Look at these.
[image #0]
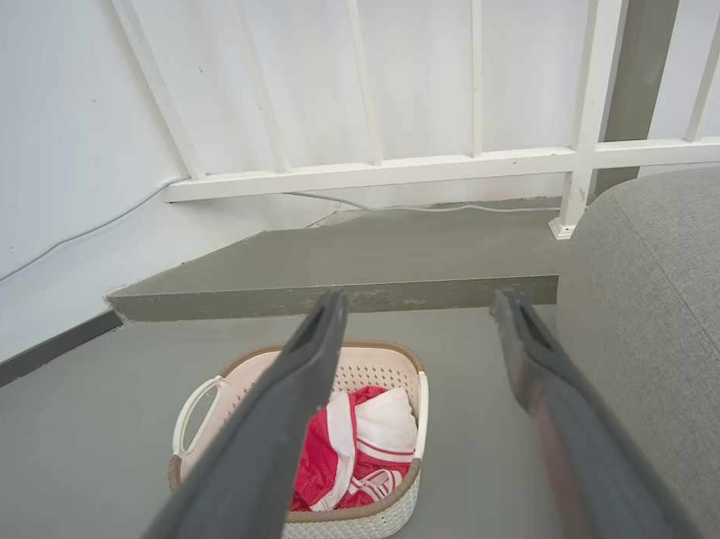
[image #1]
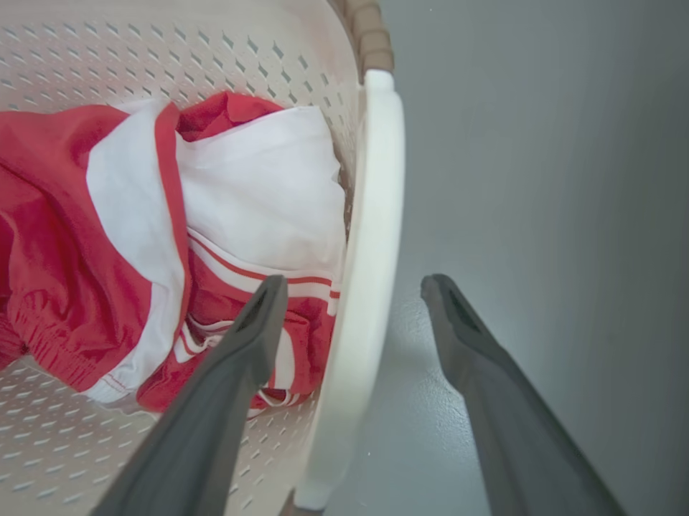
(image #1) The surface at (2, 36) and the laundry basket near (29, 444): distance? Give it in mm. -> 200 mm.
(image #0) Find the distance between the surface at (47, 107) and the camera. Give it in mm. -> 681 mm.
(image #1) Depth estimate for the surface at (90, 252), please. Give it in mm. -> 182 mm.
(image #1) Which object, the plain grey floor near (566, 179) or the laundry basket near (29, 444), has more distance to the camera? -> The plain grey floor.
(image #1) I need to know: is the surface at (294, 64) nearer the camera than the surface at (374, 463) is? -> Yes.
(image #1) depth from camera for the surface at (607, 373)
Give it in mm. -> 204 mm.
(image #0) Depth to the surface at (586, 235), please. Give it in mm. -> 414 mm.
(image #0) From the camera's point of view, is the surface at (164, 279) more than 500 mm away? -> Yes.
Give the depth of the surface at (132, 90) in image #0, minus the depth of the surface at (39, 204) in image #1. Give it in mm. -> 563 mm.
